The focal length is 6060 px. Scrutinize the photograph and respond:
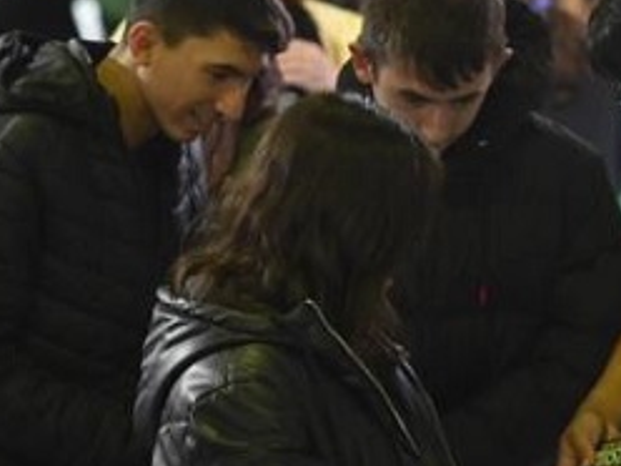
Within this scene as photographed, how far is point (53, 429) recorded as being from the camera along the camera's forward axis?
24.8 ft

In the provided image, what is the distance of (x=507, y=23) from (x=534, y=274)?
51 centimetres

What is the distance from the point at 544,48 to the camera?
8.34m

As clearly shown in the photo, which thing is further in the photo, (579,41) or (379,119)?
(579,41)

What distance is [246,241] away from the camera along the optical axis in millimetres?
6712

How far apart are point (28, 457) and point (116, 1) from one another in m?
11.3

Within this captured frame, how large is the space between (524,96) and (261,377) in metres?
1.65

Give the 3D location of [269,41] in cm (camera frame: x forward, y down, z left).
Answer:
(768, -24, 5)

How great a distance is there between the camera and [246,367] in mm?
6578

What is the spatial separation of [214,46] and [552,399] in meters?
0.67

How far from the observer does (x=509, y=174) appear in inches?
317

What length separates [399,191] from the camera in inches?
261

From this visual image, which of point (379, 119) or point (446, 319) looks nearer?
point (379, 119)

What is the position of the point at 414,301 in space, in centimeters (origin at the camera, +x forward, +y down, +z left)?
(805, 9, -14)

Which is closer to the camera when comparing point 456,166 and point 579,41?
point 456,166

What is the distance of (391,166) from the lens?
21.8 feet

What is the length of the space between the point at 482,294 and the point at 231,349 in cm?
146

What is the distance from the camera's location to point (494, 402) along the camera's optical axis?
7.92 metres

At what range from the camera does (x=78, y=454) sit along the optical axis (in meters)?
7.57

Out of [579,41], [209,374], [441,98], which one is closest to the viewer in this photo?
[209,374]

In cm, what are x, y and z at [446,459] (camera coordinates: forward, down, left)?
(693, 26, -16)

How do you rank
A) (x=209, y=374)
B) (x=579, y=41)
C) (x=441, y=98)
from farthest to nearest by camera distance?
1. (x=579, y=41)
2. (x=441, y=98)
3. (x=209, y=374)

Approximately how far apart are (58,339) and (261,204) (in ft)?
3.62
